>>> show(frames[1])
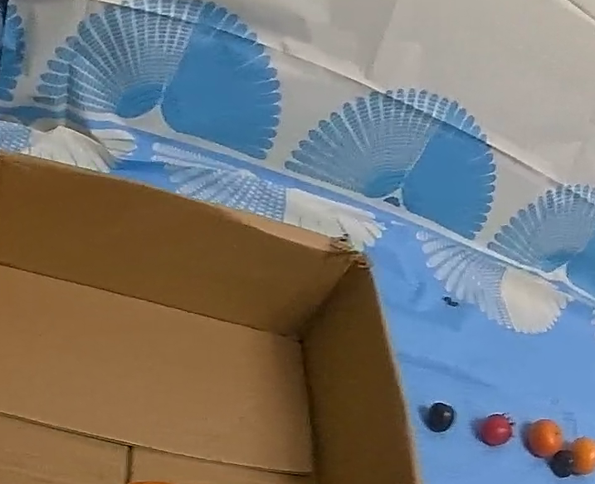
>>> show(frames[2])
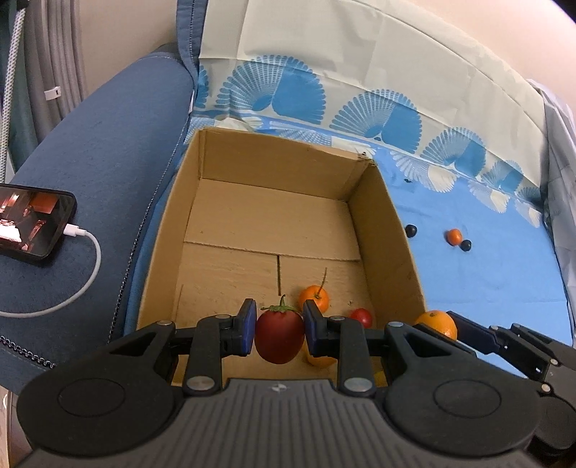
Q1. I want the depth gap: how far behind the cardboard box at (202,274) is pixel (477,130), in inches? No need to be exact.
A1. 11

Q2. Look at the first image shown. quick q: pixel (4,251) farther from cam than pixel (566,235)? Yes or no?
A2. No.

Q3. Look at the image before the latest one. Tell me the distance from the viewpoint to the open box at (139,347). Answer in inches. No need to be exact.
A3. 17

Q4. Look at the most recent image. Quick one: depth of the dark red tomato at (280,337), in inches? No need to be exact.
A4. 5

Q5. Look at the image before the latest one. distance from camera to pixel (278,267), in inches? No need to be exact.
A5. 18

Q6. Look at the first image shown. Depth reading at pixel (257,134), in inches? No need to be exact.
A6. 27

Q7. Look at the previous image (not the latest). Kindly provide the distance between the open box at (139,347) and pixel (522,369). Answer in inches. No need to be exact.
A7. 17

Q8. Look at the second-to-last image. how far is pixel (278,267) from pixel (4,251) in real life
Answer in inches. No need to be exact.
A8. 8

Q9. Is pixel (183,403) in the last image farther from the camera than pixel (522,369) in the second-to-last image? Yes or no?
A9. No.

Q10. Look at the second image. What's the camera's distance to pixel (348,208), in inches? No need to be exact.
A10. 18

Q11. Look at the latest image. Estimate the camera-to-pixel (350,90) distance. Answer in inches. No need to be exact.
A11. 22

